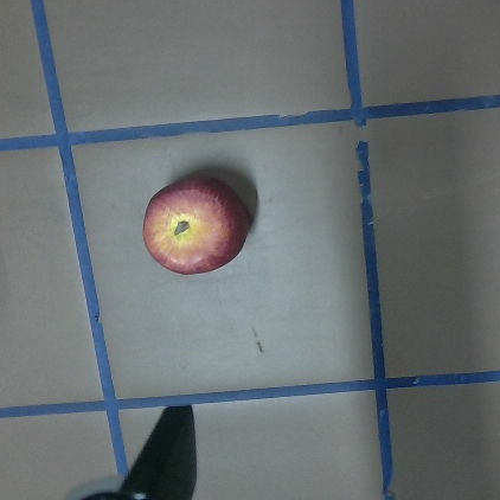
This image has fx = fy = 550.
**How far should the jaws open to grab the apple at (196, 228) in cm?**
7.7

